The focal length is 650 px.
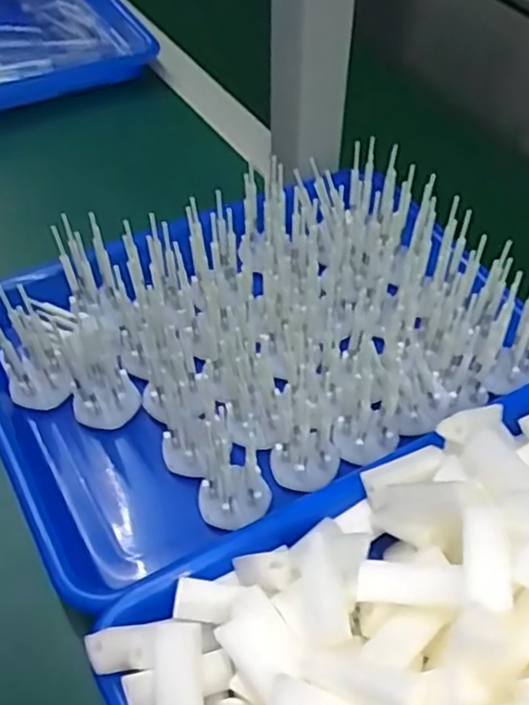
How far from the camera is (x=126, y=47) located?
0.728 m

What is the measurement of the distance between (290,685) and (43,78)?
1.990 feet

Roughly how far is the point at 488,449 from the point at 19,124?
0.523m

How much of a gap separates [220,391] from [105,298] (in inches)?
4.20

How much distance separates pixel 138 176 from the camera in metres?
0.670

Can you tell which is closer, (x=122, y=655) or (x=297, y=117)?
(x=122, y=655)

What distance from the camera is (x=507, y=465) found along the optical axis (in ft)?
0.954

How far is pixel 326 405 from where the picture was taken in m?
0.390

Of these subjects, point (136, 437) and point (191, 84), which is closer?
point (136, 437)

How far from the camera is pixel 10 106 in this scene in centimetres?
67.9

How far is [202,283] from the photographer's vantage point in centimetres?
46.5

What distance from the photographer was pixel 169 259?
441mm

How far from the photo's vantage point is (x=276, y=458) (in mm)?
367

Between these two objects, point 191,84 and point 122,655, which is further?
point 191,84

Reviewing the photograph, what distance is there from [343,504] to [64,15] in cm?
63.1

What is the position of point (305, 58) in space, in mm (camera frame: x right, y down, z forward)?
(29, -188, 482)

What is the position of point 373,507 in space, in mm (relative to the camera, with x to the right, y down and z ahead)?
(57, 82, 327)

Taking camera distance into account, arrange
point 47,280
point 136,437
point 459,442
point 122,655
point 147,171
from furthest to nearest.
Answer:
point 147,171 → point 47,280 → point 136,437 → point 459,442 → point 122,655

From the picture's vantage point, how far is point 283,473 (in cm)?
36.7

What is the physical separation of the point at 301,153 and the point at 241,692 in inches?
15.65

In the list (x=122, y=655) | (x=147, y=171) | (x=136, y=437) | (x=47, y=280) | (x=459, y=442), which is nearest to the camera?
(x=122, y=655)

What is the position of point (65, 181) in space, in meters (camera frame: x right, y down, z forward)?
(-0.176, -0.143, 0.635)
